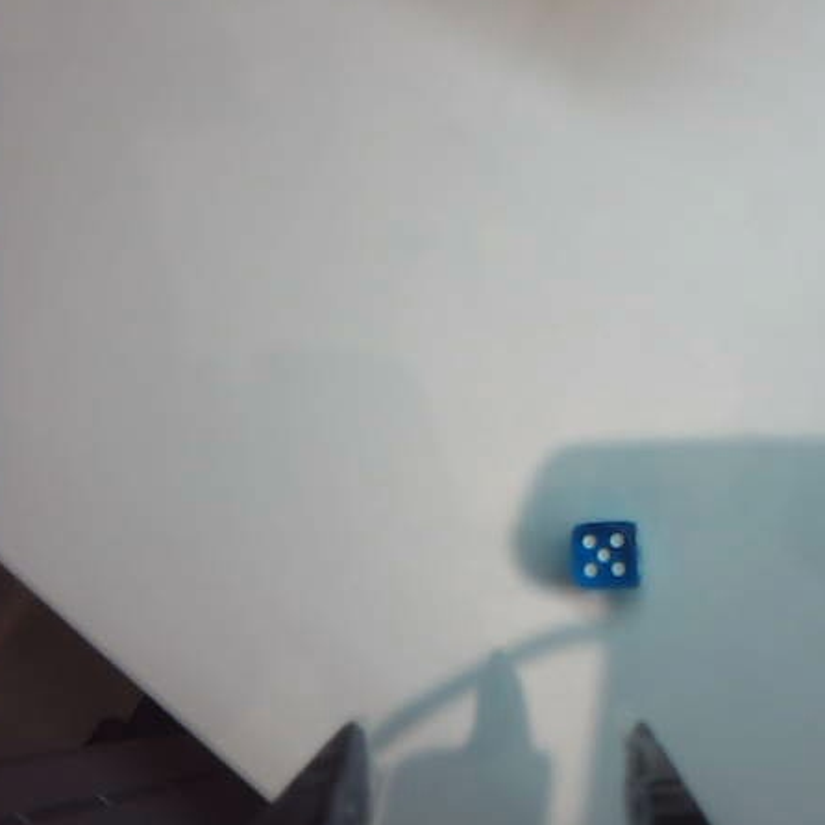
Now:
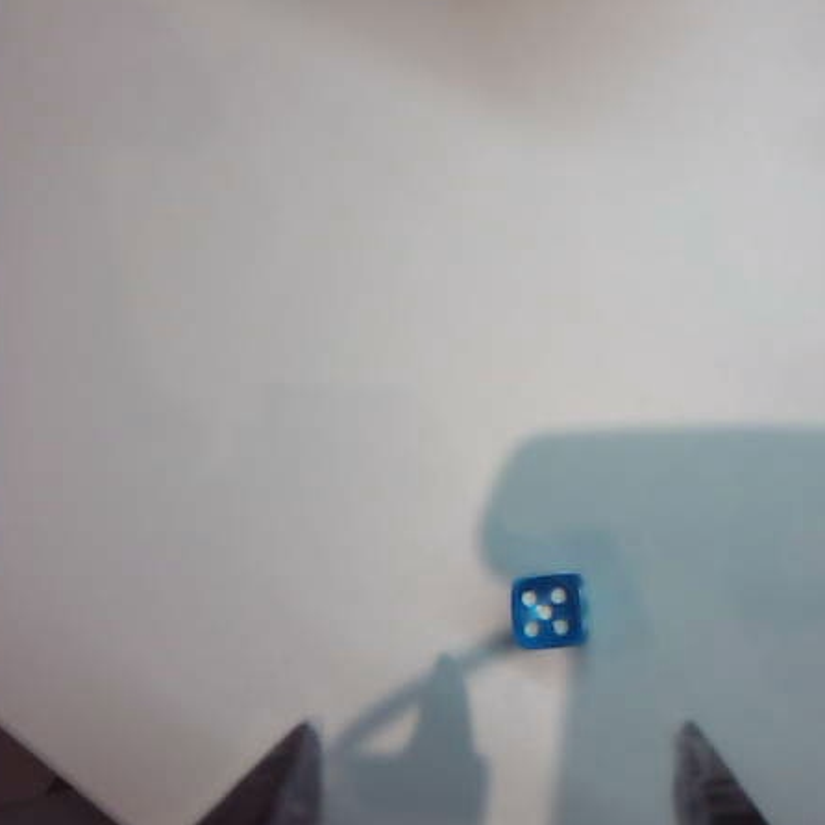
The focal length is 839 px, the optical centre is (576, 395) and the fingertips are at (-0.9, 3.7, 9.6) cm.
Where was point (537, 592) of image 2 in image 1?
[597, 536]
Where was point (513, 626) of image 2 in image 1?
[572, 568]
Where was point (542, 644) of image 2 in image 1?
[601, 584]
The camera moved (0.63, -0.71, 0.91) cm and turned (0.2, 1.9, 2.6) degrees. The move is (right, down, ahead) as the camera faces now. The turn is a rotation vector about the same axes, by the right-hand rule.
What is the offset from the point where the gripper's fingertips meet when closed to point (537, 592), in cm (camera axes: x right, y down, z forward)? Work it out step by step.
Match in image 1: (597, 536)
Lens distortion: small
With the camera's turn undone = (597, 536) rotated by (-0.2, -1.9, -2.6) degrees = (576, 538)
Parallax in y = 538 - 592 = -54 px
Pixels from centre = 538 - 395 = 143 px
Depth = (focal length * move down - pixels from centre * move ahead) / parallax = (839 * (-0.71) - 143 * 0.91) / (-54) = (-595.69 - 130.13) / (-54) = -725.82 / (-54) = 13.4 cm
Right of the camera = (x - centre x) * depth / focal length = (537 - 576) * 13.4 / 839 = -0.6 cm
Down from the camera = (y - centre y) * depth / focal length = (592 - 395) * 13.4 / 839 = 3.1 cm
Offset = (right, down, depth) - fingertips = (-0.6, 3.1, 13.4) - (-0.9, 3.7, 9.6) = (0.3, -0.6, 3.8) cm
Is that point where the fingertips would close? no
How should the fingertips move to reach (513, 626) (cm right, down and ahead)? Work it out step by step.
Match in image 1: (572, 568)
Lens distortion: small
With the camera's turn undone = (572, 568) rotated by (-0.2, -1.9, -2.6) degrees = (552, 572)
Parallax in y = 572 - 626 = -54 px
Pixels from centre = 572 - 395 = 177 px
Depth = (focal length * move down - pixels from centre * move ahead) / parallax = (839 * (-0.71) - 177 * 0.91) / (-54) = (-595.69 - 161.07) / (-54) = -756.76 / (-54) = 14.0 cm
Right of the camera = (x - centre x) * depth / focal length = (513 - 576) * 14.0 / 839 = -1.1 cm
Down from the camera = (y - centre y) * depth / focal length = (626 - 395) * 14.0 / 839 = 3.9 cm
Offset = (right, down, depth) - fingertips = (-1.1, 3.9, 14.0) - (-0.9, 3.7, 9.6) = (-0.2, 0.2, 4.4) cm
Is that point where the fingertips would close? no
